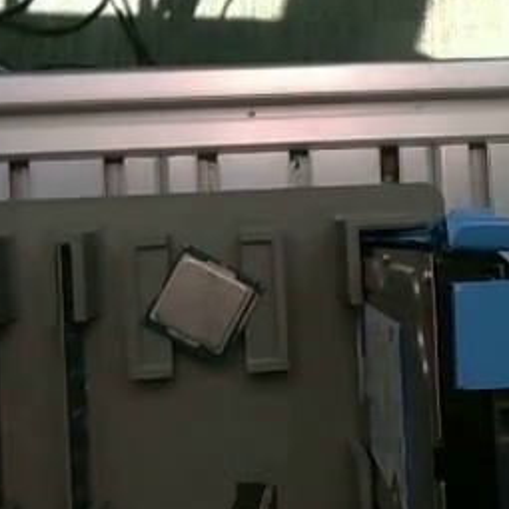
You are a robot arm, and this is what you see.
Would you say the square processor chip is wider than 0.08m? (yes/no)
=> no
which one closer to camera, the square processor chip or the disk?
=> disk
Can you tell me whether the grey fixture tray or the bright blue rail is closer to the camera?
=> bright blue rail
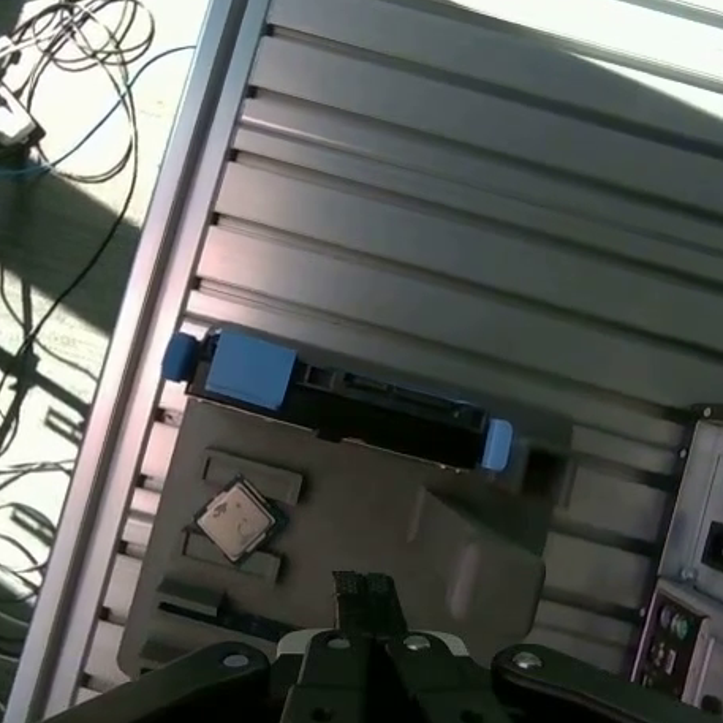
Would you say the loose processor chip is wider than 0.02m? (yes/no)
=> yes
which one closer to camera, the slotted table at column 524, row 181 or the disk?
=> disk
